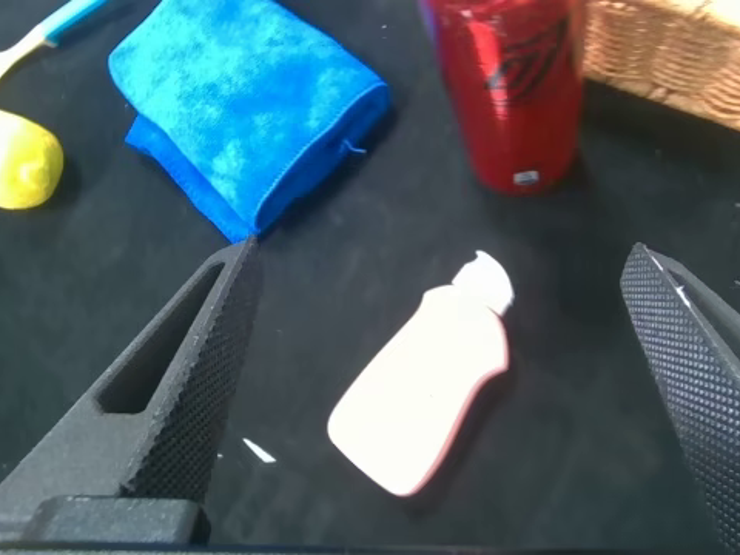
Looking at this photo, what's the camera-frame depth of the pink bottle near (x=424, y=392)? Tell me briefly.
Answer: Somewhere near 227 millimeters.
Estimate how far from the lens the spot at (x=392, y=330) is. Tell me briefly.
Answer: Maybe 267 millimeters.
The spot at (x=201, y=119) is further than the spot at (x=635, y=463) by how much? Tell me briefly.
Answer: Looks like 79 millimeters.
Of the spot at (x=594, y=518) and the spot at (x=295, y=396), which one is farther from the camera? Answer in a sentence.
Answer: It would be the spot at (x=295, y=396).
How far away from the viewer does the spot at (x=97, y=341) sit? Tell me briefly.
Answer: About 327 millimeters from the camera.
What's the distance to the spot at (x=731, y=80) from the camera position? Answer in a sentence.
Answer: I'd estimate 213 millimeters.
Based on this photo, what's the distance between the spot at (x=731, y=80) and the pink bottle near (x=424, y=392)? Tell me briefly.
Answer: 197 millimeters or so.
